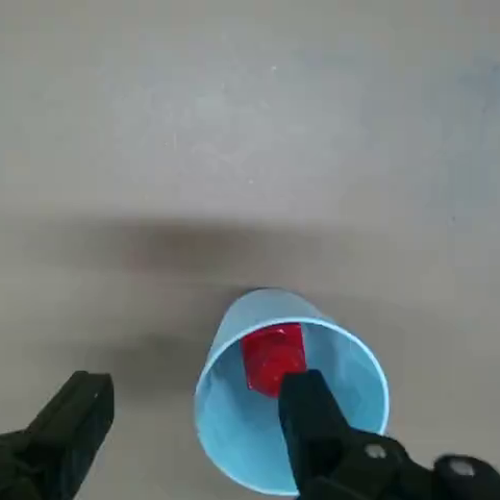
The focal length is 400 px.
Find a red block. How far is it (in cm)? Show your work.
Location: (271, 357)
Edges: (245, 366), (304, 357)
Size in pixels = √((304 − 245)² + (366 − 357)²) = 60 px
Actual size ≈ 2.8 cm
Distance from the camera = focal length × actual size / size in pixels = 400 × 2.8 / 60 = 18.7 cm
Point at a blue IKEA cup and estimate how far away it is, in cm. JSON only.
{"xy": [251, 440], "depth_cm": 18.5}
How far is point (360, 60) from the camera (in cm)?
21.2
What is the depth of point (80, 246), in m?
0.225
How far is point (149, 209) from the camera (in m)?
0.223
